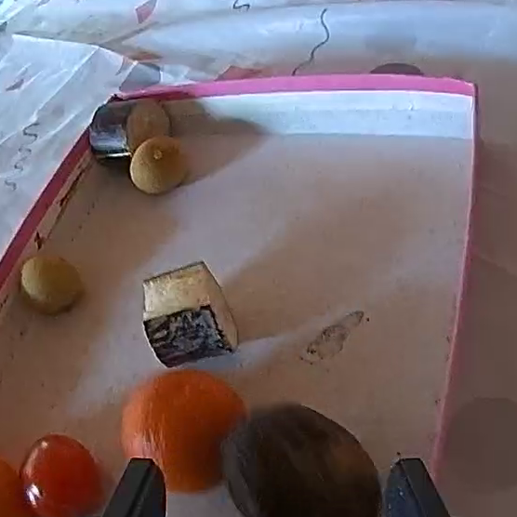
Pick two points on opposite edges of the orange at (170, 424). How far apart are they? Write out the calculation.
Actual size ≈ 3.1 cm
Edges: (123, 407), (221, 444)
Size in pixels = √((221 − 123)² + (444 − 407)²) = 105 px
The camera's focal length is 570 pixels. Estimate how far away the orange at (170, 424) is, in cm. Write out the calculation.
Depth = focal length × actual size / size in pixels = 570 × 3.1 / 105 = 16.8 cm
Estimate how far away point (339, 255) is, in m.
0.22
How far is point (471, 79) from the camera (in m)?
0.26
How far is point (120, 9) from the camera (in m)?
0.42
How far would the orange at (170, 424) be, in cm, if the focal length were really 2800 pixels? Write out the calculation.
Depth = focal length × actual size / size in pixels = 2800 × 3.1 / 105 = 82.7 cm
